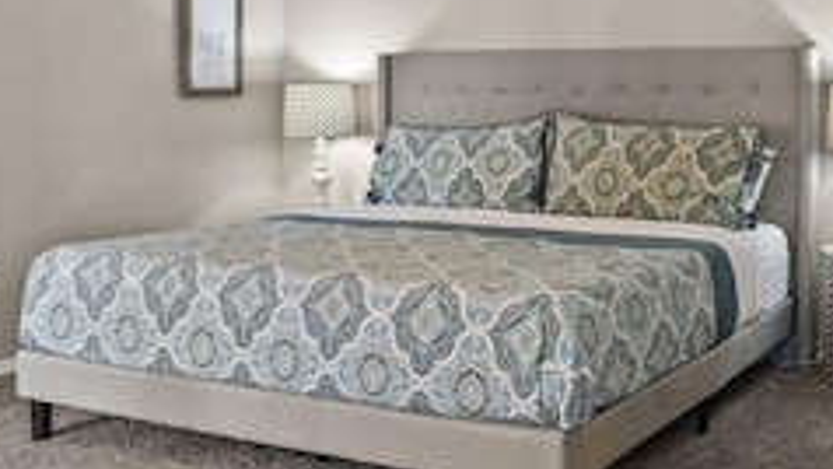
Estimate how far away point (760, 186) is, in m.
4.672
